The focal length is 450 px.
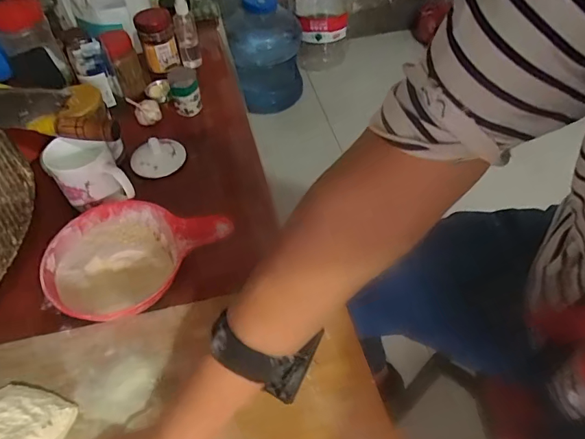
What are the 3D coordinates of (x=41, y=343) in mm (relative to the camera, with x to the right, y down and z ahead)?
(-283, 139, 492)

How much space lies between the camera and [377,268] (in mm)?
315

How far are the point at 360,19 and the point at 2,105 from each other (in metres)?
1.403

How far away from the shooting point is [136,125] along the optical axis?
0.747 m

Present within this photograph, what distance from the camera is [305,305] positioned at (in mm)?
317

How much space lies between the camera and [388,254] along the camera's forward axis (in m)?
0.310

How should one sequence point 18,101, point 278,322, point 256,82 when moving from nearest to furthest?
1. point 278,322
2. point 18,101
3. point 256,82

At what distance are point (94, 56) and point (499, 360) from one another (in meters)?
0.682

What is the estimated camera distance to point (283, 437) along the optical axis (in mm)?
402

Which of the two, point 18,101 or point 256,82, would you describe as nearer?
point 18,101

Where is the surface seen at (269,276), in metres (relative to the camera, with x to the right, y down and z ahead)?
(-0.016, 0.039, 0.305)

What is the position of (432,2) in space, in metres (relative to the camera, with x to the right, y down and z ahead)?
(0.549, -0.855, 1.790)

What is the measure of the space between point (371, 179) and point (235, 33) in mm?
1317

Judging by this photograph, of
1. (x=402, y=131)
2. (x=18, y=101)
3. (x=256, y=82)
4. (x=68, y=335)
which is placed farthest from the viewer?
(x=256, y=82)

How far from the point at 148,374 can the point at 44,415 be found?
100 millimetres

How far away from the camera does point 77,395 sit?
0.448 m

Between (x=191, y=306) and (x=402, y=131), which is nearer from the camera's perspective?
(x=402, y=131)

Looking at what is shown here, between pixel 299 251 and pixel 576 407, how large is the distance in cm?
26.7

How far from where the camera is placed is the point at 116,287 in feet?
1.732

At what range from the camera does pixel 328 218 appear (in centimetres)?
29.1

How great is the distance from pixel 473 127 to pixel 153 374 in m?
0.389

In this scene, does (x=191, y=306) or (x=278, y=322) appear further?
(x=191, y=306)

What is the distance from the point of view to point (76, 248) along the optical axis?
557 mm
